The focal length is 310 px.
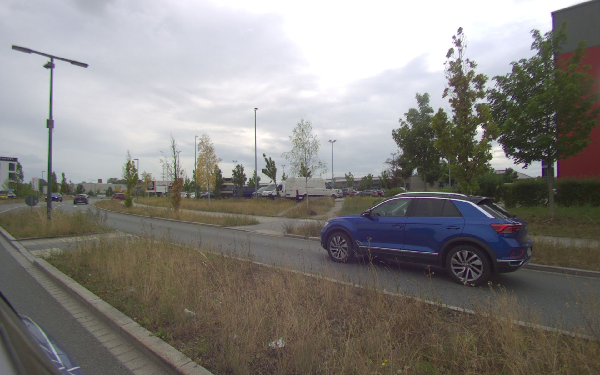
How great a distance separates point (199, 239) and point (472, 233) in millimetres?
8194

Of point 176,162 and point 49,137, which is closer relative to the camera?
point 49,137

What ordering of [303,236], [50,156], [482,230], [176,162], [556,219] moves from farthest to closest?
[176,162] → [50,156] → [303,236] → [482,230] → [556,219]

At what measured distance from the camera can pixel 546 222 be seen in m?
4.66

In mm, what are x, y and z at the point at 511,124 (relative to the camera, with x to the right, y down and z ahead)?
(8629, -2400, 12437)

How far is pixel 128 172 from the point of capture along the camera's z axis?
29044mm

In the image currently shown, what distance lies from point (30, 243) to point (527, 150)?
17.3 metres

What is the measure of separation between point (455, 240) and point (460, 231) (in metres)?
0.18

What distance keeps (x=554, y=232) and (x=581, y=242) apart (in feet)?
1.04

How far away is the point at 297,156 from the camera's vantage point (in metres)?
22.6

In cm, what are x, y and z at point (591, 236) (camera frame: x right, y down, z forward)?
(420, 69, 443)

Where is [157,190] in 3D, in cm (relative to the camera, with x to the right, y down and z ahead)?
(-3350, 84, 7574)

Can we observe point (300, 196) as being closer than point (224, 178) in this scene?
Yes

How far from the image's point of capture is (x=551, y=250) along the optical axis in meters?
4.49

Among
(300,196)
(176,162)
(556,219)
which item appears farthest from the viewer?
(300,196)

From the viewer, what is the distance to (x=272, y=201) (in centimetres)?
3425

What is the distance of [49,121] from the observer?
12962mm

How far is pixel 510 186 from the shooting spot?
18.3 m

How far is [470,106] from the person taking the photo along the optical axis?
346 inches

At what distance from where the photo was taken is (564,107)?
1168 cm

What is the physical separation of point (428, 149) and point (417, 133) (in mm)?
988

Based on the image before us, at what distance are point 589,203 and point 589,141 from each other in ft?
21.9

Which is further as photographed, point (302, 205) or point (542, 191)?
point (302, 205)
